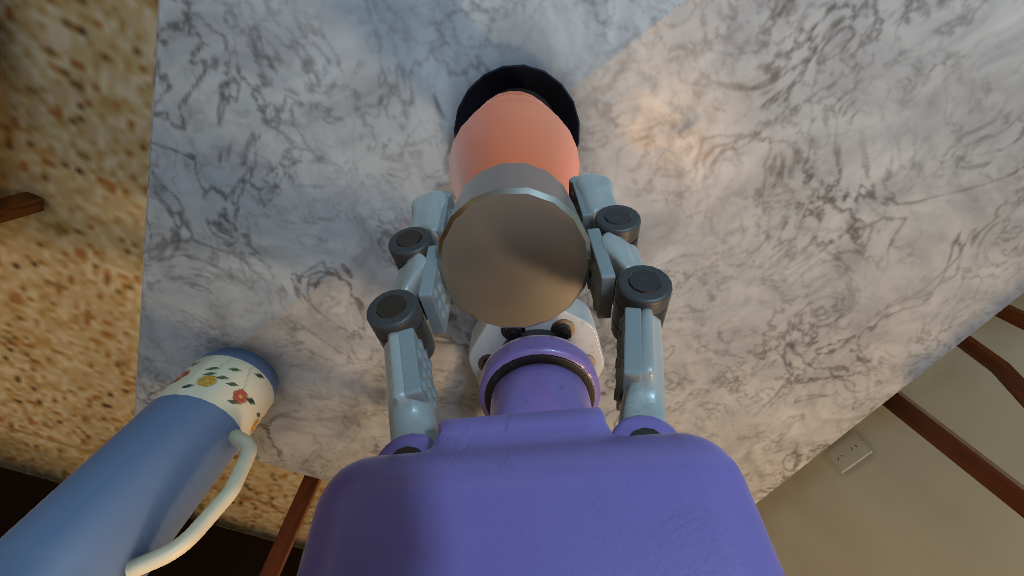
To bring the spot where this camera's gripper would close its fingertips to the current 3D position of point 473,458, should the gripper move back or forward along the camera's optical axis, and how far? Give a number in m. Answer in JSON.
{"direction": "back", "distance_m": 0.071}

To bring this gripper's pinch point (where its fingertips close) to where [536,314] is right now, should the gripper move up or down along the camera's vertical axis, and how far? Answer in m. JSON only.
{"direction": "down", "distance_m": 0.027}

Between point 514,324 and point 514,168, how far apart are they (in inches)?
1.82

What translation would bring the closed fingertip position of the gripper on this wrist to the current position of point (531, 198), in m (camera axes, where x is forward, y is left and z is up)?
(-0.031, -0.004, 0.002)

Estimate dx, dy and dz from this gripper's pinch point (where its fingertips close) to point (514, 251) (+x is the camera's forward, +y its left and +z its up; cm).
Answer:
(-2.5, 0.0, -1.0)

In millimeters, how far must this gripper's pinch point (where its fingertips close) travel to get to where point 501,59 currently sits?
274

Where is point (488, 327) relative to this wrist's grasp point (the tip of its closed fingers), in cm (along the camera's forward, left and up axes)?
(28.5, 2.5, -6.1)

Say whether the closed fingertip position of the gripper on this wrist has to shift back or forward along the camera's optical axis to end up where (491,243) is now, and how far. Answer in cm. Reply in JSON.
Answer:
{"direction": "back", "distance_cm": 2.6}

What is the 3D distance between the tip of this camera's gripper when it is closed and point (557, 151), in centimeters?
5.6

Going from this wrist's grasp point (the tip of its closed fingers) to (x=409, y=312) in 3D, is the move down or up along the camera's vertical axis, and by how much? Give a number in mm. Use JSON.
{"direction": "down", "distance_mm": 26}

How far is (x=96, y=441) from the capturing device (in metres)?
1.643

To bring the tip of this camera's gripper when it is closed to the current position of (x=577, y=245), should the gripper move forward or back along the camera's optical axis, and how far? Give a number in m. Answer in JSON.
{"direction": "back", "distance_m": 0.026}

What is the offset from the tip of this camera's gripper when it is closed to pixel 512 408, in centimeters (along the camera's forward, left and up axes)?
(20.4, 0.0, -12.1)

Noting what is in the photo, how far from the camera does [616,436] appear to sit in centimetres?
6.1

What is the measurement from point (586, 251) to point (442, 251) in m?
0.038

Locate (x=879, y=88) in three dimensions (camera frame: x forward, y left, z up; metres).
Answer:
(0.349, -0.324, 0.176)

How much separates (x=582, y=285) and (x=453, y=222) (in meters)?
0.039

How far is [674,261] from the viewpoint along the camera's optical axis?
0.428 meters

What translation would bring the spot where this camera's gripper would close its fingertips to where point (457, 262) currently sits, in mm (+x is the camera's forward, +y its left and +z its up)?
(-23, 15, -13)

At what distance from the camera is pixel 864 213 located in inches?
15.84
